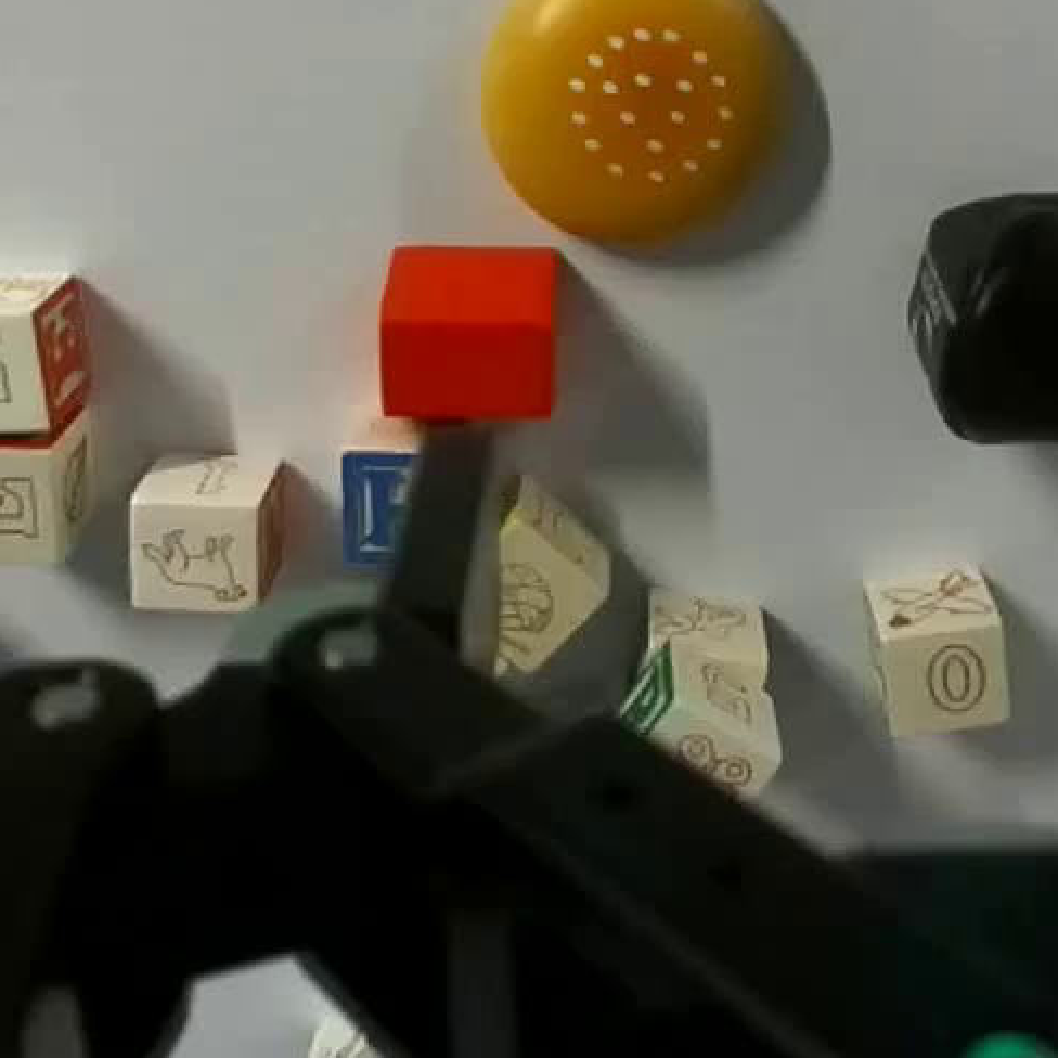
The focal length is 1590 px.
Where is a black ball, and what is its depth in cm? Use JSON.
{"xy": [1039, 334], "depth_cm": 34.1}
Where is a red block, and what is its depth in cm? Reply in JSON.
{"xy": [471, 291], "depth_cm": 36.6}
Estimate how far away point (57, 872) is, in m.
0.092
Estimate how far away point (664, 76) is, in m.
0.352
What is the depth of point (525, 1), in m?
0.359
